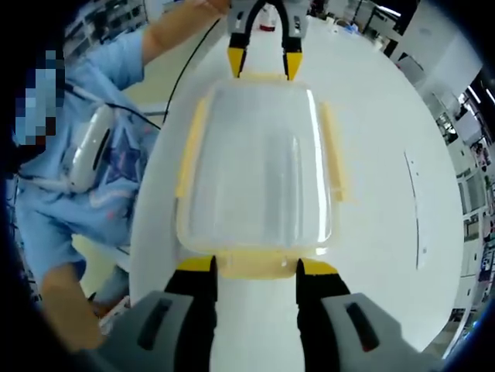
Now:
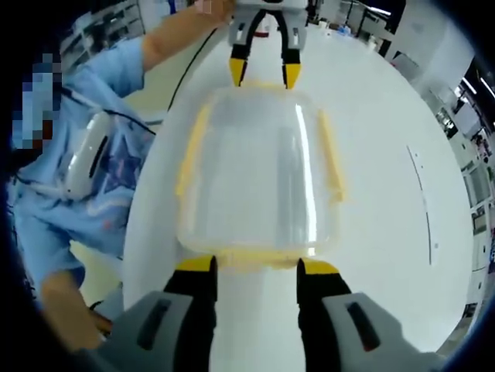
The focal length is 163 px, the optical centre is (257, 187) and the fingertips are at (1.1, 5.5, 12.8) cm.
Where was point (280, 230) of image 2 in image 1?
[279, 230]
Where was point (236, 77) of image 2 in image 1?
[235, 67]
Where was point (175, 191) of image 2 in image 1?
[176, 192]
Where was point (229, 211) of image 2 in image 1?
[230, 209]
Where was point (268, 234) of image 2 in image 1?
[267, 231]
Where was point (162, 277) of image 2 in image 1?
[162, 277]
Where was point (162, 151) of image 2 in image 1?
[164, 148]
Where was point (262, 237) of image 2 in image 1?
[261, 237]
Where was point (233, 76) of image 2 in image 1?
[232, 66]
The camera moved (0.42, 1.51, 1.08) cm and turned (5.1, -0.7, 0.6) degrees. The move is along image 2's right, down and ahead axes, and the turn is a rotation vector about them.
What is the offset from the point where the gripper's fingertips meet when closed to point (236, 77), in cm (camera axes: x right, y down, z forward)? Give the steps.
Match in image 1: (235, 67)
Lens distortion: too large to triangulate
Depth ≈ 17.4 cm
Right of the camera ≈ -2.7 cm
Down from the camera ≈ -14.2 cm
Offset = (right, down, depth) - fingertips = (-2.7, -14.2, 17.4) - (1.1, 5.5, 12.8) = (-3.8, -19.7, 4.6) cm
Between the fingers? no
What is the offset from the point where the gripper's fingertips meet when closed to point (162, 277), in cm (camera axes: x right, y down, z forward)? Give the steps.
Match in image 1: (162, 277)
Lens distortion: too large to triangulate
Depth ≈ 15.5 cm
Right of the camera ≈ -11.9 cm
Down from the camera ≈ 11.3 cm
Offset = (right, down, depth) - fingertips = (-11.9, 11.3, 15.5) - (1.1, 5.5, 12.8) = (-13.0, 5.8, 2.7) cm
Between the fingers? no
